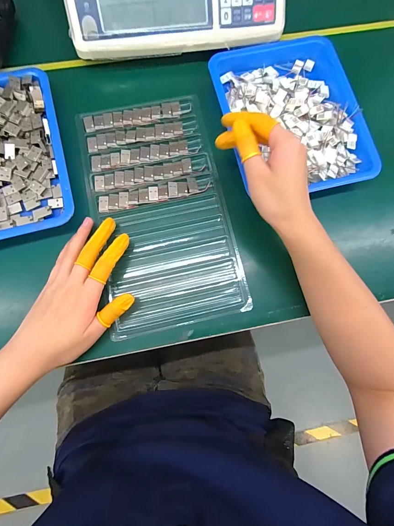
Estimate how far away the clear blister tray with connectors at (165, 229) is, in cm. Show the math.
Opposite edges: (140, 104), (179, 327)
Actual size ≈ 28.0 cm
Size in pixels = √((179 − 140)² + (327 − 104)²) = 226 px
Focal length ≈ 270 px
Distance = focal length × actual size ÷ size in pixels = 270 × 28.0 ÷ 226 = 33.5 cm
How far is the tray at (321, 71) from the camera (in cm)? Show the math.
Opposite edges: (265, 44), (322, 190)
Actual size ≈ 20.5 cm
Size in pixels = √((322 − 265)² + (190 − 44)²) = 157 px
Distance = focal length × actual size ÷ size in pixels = 270 × 20.5 ÷ 157 = 35.3 cm
